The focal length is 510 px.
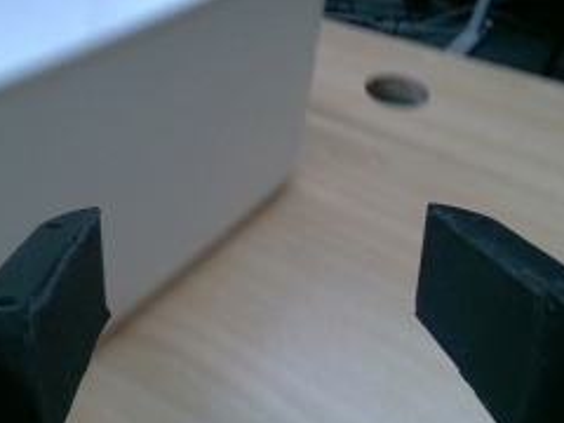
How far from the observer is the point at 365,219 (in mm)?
310

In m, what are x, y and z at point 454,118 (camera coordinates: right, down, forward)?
(0.125, -0.069, 0.392)

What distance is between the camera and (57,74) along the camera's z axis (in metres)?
0.133

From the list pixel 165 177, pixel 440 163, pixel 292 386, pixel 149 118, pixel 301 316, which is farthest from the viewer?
pixel 440 163

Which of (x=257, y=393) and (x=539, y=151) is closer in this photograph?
(x=257, y=393)

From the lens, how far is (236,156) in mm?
252

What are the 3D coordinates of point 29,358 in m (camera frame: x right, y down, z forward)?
(-0.032, 0.019, 0.062)

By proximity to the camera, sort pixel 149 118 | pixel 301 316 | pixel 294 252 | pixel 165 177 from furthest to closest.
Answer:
pixel 294 252, pixel 301 316, pixel 165 177, pixel 149 118

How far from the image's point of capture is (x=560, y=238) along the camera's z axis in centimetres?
31.5

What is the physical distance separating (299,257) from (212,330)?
0.214 feet

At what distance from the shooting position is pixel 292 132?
0.291 m

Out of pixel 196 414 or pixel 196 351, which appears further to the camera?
pixel 196 351

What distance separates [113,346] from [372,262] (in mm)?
144

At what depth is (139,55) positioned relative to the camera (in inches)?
6.47

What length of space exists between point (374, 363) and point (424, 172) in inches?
5.78

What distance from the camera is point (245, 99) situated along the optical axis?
23.3 centimetres

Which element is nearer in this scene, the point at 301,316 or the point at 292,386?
the point at 292,386

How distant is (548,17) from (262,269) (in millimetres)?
2051

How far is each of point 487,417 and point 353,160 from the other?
171 mm

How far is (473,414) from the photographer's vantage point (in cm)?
23.4

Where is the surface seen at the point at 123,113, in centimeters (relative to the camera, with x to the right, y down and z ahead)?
(-5.5, -3.4, 17.1)

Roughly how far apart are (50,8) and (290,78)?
7.01 inches

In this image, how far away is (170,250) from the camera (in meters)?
0.244
